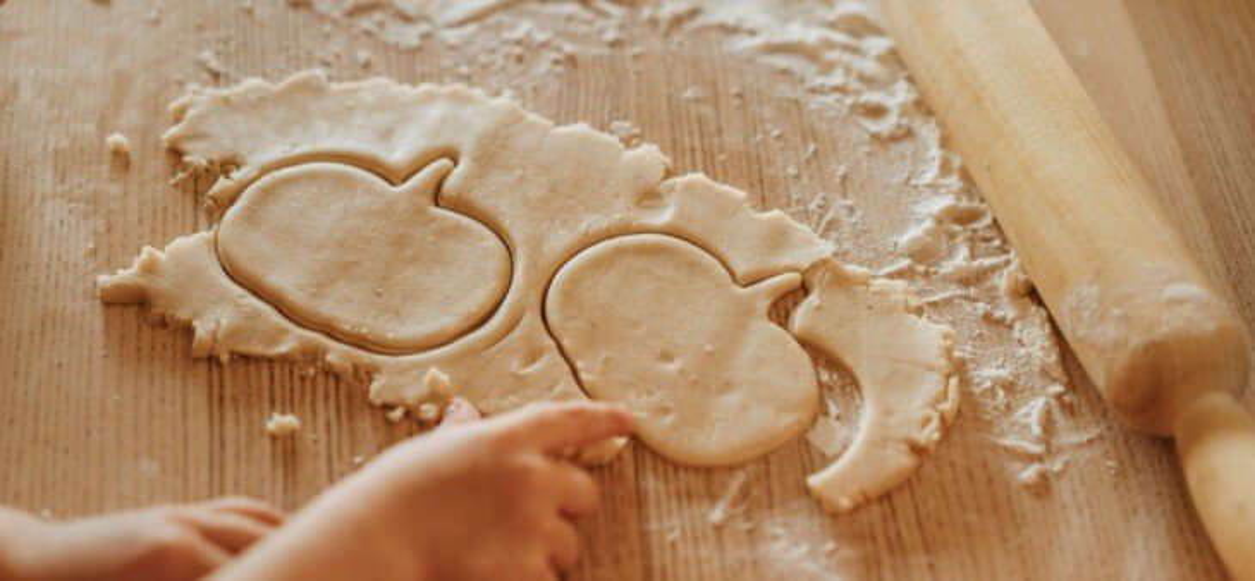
Q: Distance between the crescent-shaped dough scrap at <881, 375> and the spot at pixel <795, 31> please
A) 15.6 cm B) 9.6 cm
A: A) 15.6 cm
Q: From the camera's point of view, which is nearer: the spot at pixel <795, 31> or the spot at pixel <377, 403>?
A) the spot at pixel <377, 403> B) the spot at pixel <795, 31>
A: A) the spot at pixel <377, 403>
Q: Checking: how far is the crescent-shaped dough scrap at <881, 375> from my camera right now?
A) 54.3 cm B) 29.1 cm
A: A) 54.3 cm
Q: For this image, determine the depth of the rolled dough at <497, 258>.
A) 55.9 cm B) 103.7 cm C) 357.5 cm D) 192.5 cm
A: A) 55.9 cm
Q: Could you estimate how far the spot at pixel <958, 332> is from the camera?
A) 56.4 cm B) 244.7 cm C) 117.5 cm
A: A) 56.4 cm
